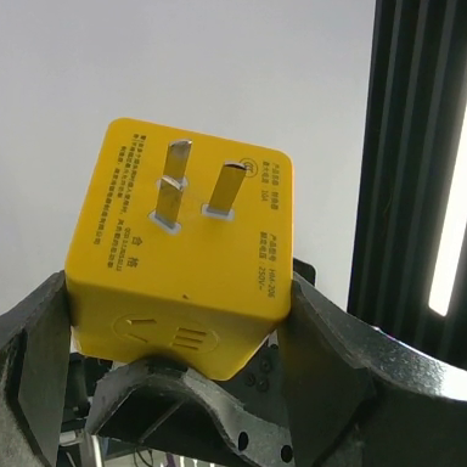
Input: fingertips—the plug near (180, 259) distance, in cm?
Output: 2.8cm
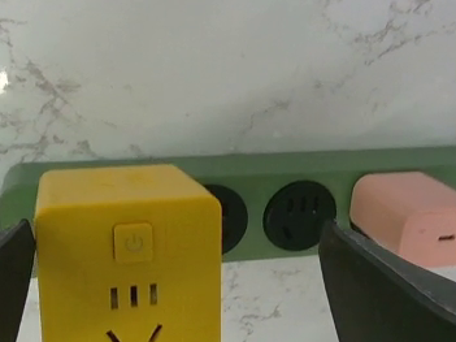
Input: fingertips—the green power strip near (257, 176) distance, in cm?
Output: 9.2cm
